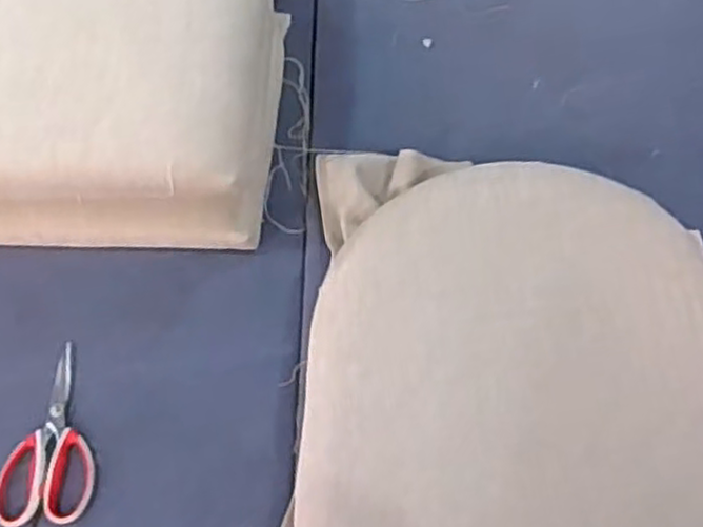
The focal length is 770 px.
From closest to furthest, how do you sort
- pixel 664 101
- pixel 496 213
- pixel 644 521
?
pixel 644 521, pixel 496 213, pixel 664 101

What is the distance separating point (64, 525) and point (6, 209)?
35.6 cm

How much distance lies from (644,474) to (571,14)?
1.973ft

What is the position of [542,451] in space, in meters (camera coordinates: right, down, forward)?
(0.181, 0.175, 0.730)

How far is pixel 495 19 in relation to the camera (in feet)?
3.323

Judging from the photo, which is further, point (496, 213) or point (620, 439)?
point (496, 213)

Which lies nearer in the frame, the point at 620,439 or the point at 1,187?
the point at 620,439

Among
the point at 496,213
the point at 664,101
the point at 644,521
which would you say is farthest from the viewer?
the point at 664,101

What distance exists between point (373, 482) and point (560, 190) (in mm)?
362

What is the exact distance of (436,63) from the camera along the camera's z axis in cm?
101.9

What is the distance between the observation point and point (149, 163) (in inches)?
32.05

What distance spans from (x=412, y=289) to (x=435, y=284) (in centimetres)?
2.5

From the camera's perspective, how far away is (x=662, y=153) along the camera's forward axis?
3.006 ft

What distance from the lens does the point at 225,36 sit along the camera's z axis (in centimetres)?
82.4

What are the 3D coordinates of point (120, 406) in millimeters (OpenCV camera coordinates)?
(-254, 155, 897)

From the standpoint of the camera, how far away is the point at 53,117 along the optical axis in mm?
829

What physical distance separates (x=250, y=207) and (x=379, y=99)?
24.1cm

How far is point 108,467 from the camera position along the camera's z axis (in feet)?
2.876

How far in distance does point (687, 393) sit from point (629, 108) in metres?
0.388

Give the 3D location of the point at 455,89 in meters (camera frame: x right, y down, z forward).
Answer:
(0.141, -0.235, 1.007)

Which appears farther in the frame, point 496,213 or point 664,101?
point 664,101

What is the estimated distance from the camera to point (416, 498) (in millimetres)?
731

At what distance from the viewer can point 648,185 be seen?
0.912 metres
